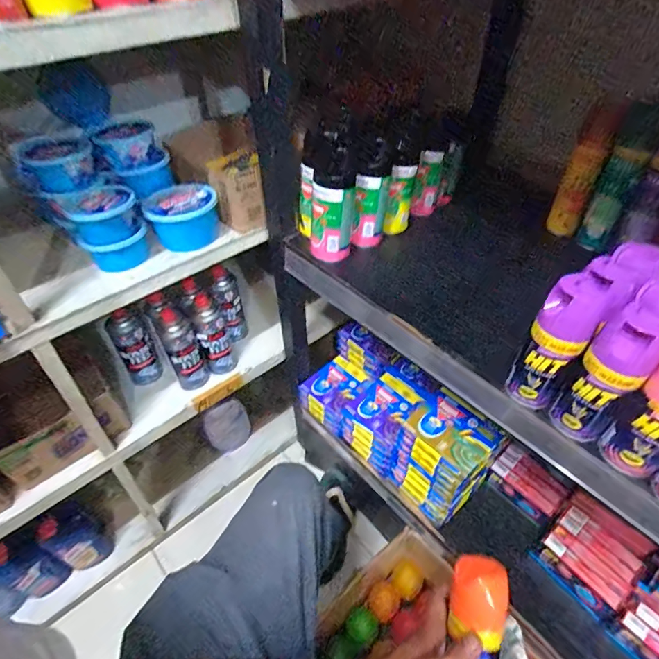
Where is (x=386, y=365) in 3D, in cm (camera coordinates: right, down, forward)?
(12.9, 8.2, 93.7)

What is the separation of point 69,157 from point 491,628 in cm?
78.8

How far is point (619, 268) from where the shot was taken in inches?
16.22

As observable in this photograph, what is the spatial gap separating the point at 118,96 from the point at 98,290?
0.399 metres

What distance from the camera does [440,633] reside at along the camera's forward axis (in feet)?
1.337

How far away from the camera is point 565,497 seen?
30.95 inches

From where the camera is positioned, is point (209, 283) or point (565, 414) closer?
point (565, 414)

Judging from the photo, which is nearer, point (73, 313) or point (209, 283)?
point (73, 313)

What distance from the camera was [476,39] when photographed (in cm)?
65.7

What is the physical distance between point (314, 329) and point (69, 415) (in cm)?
52.5

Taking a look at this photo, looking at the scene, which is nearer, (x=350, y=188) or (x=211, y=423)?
(x=350, y=188)

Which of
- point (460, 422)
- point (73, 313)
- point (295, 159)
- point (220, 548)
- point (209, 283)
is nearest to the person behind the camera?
point (220, 548)

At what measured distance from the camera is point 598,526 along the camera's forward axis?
0.747 metres

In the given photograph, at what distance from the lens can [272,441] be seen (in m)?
1.218

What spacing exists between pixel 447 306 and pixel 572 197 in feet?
0.930

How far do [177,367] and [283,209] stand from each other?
0.384 meters

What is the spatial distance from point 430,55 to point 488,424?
621 mm

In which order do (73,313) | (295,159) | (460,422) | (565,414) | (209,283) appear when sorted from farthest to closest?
(209,283), (460,422), (295,159), (73,313), (565,414)

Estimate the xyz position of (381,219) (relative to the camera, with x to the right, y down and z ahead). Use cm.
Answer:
(8.5, -17.8, 67.3)

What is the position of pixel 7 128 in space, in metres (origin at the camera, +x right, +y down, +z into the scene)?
(-0.529, -0.331, 0.684)

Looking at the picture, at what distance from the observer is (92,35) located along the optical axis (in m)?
0.430

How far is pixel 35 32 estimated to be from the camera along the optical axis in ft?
1.269

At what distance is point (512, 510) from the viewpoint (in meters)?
0.815
